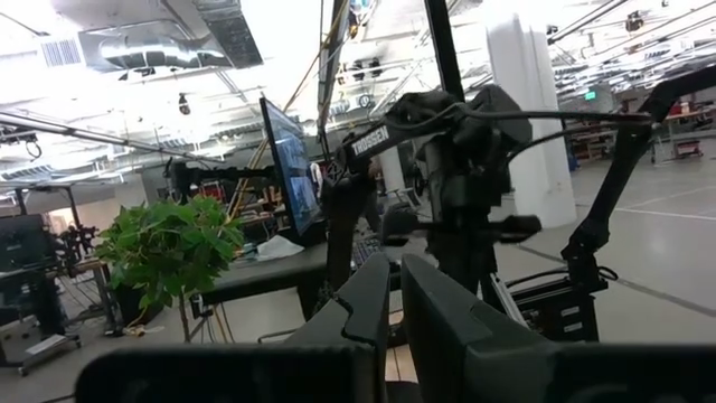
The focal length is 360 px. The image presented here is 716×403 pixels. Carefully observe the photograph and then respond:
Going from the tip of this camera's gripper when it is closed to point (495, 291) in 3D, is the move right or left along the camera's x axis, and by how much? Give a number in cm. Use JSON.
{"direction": "right", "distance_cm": 28.6}

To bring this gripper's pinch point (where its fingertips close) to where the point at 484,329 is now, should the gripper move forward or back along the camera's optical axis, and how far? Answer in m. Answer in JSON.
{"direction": "back", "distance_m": 0.047}

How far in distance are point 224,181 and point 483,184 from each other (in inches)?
41.73

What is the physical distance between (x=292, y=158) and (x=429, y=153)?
0.85m

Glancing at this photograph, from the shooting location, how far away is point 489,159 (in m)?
0.39

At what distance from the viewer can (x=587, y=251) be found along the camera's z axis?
2.622ft

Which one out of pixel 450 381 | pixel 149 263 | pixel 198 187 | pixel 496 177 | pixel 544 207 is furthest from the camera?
pixel 544 207

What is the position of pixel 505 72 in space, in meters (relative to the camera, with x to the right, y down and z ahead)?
(1.340, -1.241, 3.361)

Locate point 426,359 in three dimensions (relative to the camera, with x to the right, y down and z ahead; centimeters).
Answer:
(1.4, 3.3, 7.6)

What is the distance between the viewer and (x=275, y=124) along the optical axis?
1127mm

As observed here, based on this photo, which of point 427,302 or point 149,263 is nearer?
point 427,302

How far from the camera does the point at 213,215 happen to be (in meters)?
0.60

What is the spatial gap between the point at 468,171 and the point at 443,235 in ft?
0.25

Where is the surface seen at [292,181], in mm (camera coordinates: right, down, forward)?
(-218, -74, 1150)

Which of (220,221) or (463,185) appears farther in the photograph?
(220,221)

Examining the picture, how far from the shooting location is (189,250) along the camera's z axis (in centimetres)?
57.0

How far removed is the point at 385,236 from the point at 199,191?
958mm

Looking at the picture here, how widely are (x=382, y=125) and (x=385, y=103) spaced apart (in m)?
4.52

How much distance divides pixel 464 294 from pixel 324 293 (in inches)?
28.48

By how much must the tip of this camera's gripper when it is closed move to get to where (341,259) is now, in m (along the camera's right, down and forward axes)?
(-0.048, 0.085, 0.596)

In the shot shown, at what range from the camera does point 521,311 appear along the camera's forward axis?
2.675 feet

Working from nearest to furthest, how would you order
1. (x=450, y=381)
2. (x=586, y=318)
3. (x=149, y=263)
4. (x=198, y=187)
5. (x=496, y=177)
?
(x=450, y=381), (x=496, y=177), (x=149, y=263), (x=586, y=318), (x=198, y=187)

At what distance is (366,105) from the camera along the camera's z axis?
4.83 meters

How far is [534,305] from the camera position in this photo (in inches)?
32.11

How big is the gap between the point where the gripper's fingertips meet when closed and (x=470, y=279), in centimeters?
30.6

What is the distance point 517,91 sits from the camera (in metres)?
3.33

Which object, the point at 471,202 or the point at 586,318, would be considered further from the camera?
the point at 586,318
